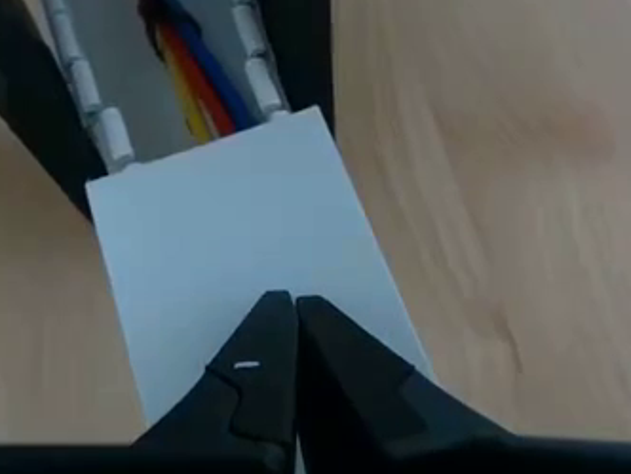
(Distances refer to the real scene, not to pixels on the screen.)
### How distant is the point at (293, 75) from the point at (470, 248)?
Roughly 2.6 inches.

### which is deeper the point at (272, 19) or the point at (46, 351)
The point at (46, 351) is more distant.

### Identify the one closer to the camera: the point at (154, 80) or the point at (470, 248).
Pretty sure it's the point at (154, 80).

### distance camera the point at (468, 229)
Depth: 6.2 inches.

### Which is further off, the point at (293, 75) or the point at (413, 90)?
The point at (413, 90) sits farther back.

